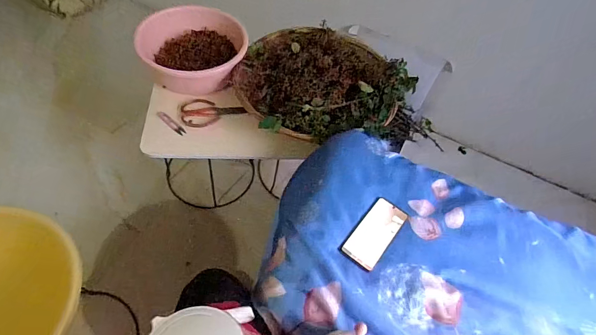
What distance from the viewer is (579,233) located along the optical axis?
0.79 metres

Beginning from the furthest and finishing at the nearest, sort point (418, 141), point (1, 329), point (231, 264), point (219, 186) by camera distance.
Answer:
point (418, 141)
point (219, 186)
point (231, 264)
point (1, 329)

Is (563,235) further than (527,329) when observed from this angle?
Yes

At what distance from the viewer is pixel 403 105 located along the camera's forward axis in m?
1.52

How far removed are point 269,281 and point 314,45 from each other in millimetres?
703

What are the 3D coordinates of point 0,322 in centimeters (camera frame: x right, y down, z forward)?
(-61.6, 32.1, 73.4)

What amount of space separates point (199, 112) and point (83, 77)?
1083mm

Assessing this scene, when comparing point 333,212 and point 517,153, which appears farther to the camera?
point 517,153

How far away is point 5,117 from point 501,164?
230.1 centimetres

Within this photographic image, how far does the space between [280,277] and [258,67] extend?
0.62 meters

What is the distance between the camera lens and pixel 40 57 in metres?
1.62

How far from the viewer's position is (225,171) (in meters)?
1.41

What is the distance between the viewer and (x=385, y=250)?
28.26 inches

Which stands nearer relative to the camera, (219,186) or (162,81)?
(162,81)

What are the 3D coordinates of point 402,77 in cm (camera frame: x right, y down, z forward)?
(30.1, -25.8, 102.1)

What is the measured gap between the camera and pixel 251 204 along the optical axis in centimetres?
136.8

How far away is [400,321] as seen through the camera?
2.109 feet

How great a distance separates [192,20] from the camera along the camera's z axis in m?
1.10

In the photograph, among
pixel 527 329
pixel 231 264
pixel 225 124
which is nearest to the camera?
pixel 527 329

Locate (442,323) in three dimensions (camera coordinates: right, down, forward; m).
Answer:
(0.263, 0.285, 0.645)

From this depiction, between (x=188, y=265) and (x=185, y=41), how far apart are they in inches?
29.69

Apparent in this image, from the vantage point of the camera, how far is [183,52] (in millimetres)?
1095

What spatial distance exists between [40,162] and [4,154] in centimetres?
14.4
